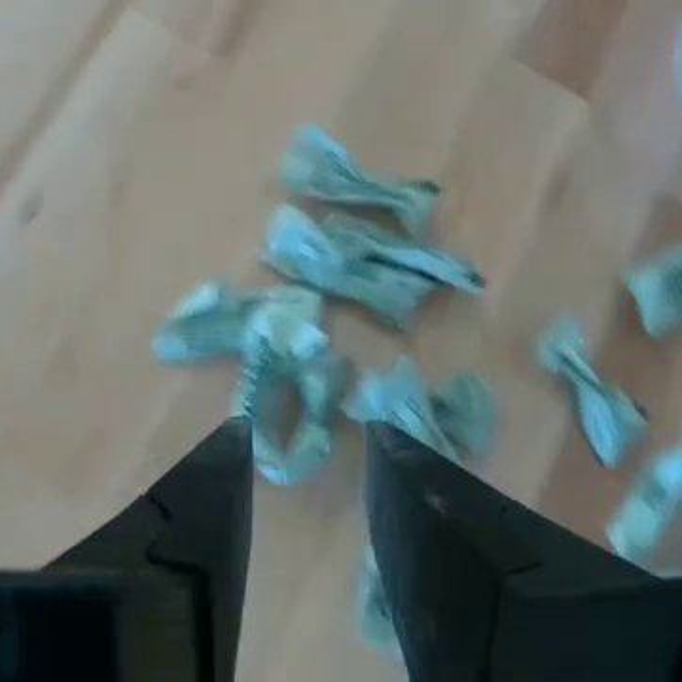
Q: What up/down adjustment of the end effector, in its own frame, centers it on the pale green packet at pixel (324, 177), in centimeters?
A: 3.7 centimeters up
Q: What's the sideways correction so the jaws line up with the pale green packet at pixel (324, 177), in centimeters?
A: 1.3 centimeters right
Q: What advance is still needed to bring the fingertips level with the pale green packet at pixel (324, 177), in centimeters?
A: 13.7 centimeters
